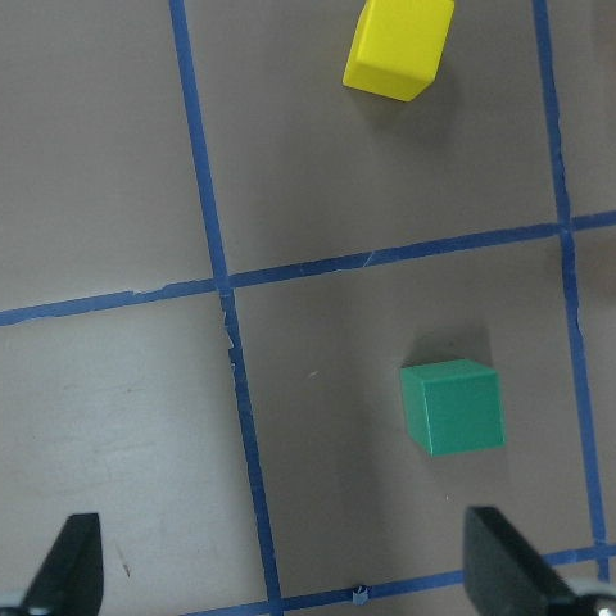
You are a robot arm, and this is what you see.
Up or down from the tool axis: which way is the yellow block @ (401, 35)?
up
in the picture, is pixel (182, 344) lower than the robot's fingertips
no
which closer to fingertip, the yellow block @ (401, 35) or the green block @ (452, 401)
the green block
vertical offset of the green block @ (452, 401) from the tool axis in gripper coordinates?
22 mm down
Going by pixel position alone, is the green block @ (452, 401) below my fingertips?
no
